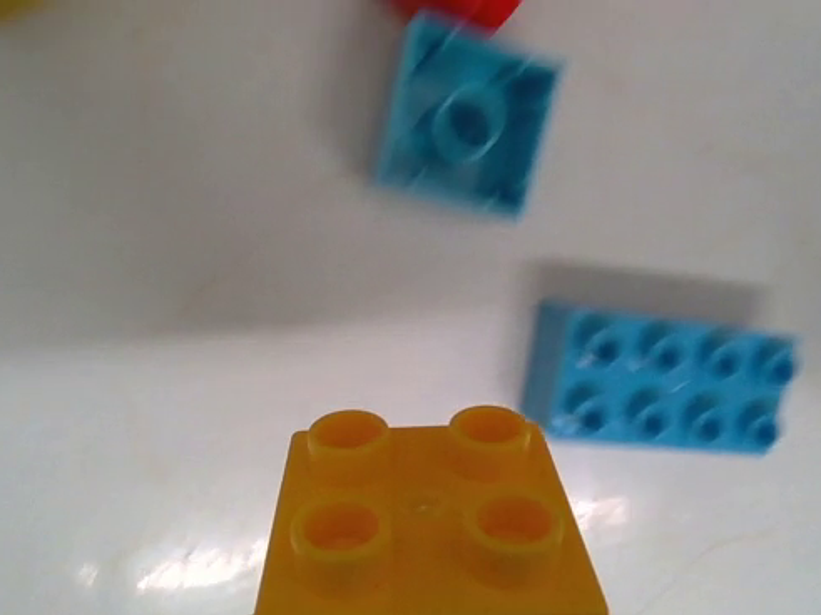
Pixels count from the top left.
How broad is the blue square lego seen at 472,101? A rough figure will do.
3cm
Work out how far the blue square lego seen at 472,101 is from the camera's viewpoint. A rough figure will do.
13cm
